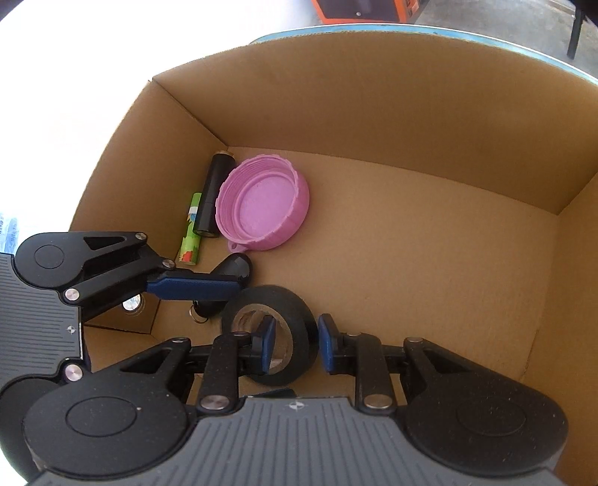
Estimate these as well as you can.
Prompt: Is point (270, 162) at less than 10 inches from the camera? Yes or no?
Response: yes

Prompt: Point (250, 236) vs point (345, 425), which is nearer the lens?
Response: point (345, 425)

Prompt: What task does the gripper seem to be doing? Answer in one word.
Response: Grasping

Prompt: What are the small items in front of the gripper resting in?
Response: They are resting on the bottom of an open cardboard box.

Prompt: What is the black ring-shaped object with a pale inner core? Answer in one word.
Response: Tape

Prompt: Which lies at the greater depth: the cardboard box near (374, 94) or the black tape roll near (295, 310)?
Response: the black tape roll

